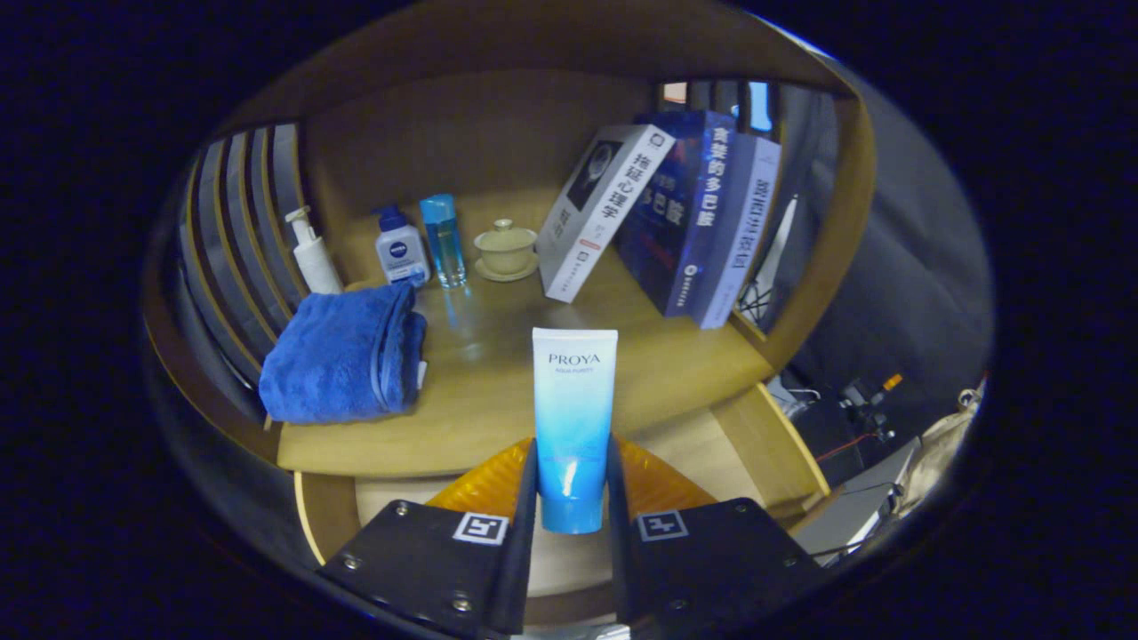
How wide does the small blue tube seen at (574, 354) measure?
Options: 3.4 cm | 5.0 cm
3.4 cm
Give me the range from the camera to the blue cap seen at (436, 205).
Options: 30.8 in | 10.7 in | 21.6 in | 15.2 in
10.7 in
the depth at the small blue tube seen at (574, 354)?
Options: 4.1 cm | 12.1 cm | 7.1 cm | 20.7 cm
12.1 cm
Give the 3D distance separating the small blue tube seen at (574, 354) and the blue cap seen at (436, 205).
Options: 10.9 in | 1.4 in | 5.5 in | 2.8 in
10.9 in
